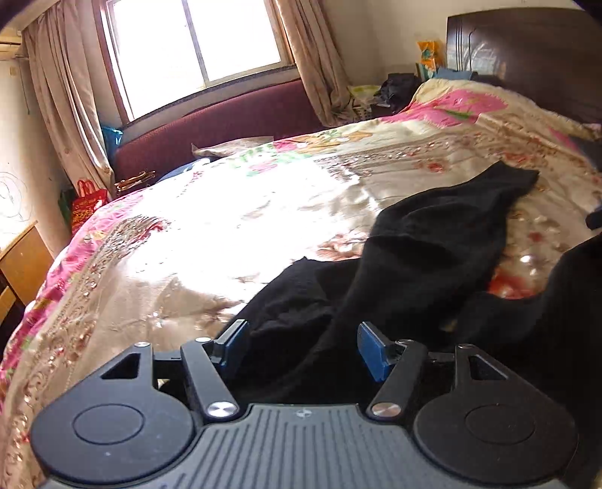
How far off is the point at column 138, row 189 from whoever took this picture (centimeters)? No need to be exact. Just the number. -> 159
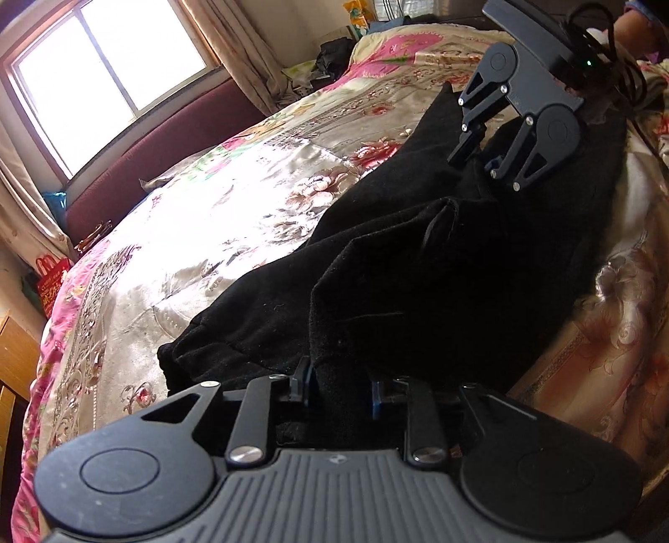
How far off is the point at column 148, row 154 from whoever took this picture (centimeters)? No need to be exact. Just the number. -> 162
